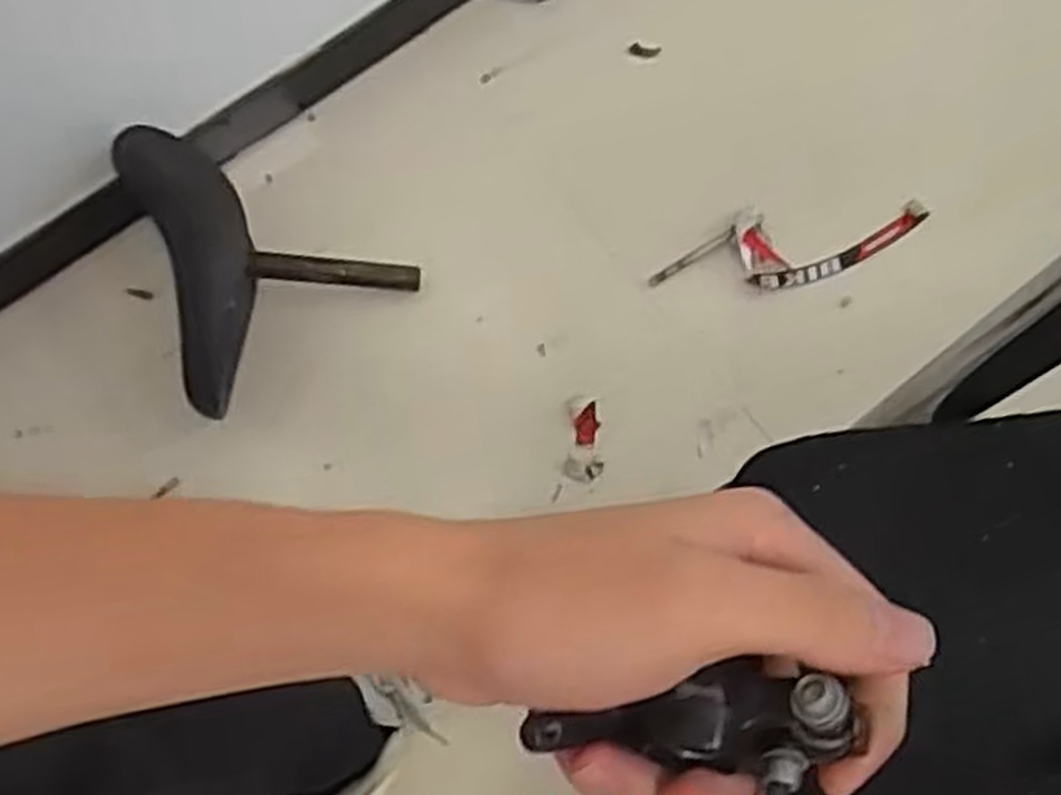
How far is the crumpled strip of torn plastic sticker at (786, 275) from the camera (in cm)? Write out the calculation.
Edge pixels: (648, 283), (929, 210)
Physical size ≈ 25.0 cm
Size in the image = sqrt((929 - 648)^2 + (283 - 210)^2) = 290 px
Focal length ≈ 1000 px
Distance from the camera = focal length * physical size / size in the image = 1000 * 25.0 / 290 = 86.2 cm
